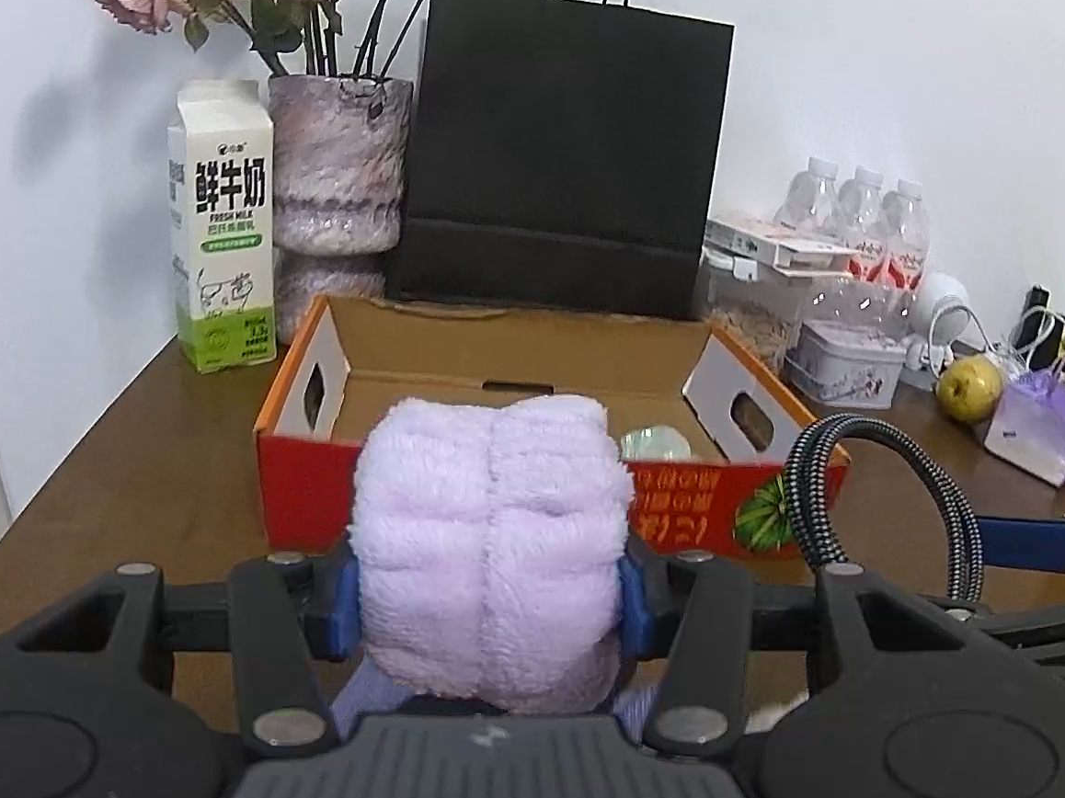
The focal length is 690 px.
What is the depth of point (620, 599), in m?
0.12
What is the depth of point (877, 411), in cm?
61.2
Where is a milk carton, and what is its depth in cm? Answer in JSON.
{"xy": [222, 133], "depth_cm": 47.7}
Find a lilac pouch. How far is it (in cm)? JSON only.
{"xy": [1039, 424], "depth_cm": 49.7}
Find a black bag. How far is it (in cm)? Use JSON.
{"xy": [565, 137], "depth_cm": 54.3}
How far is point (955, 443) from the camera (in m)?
0.56
